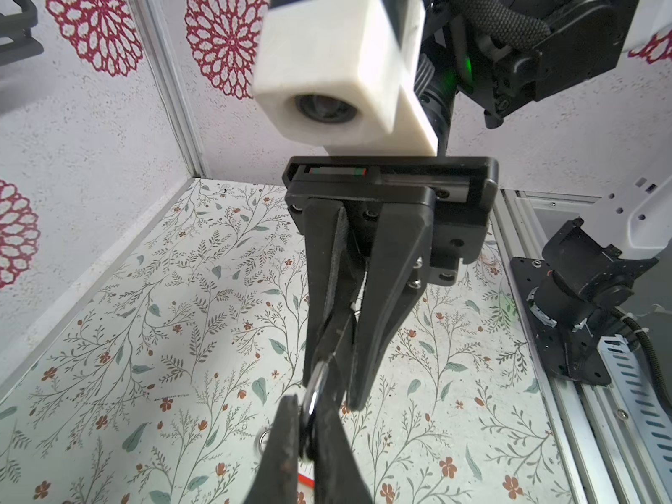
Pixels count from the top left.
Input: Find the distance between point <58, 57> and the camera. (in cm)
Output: 40.2
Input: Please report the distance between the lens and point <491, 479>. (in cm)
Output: 32.8
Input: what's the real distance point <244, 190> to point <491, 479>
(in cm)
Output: 64.9
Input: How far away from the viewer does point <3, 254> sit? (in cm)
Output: 36.8
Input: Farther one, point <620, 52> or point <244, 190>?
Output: point <244, 190>
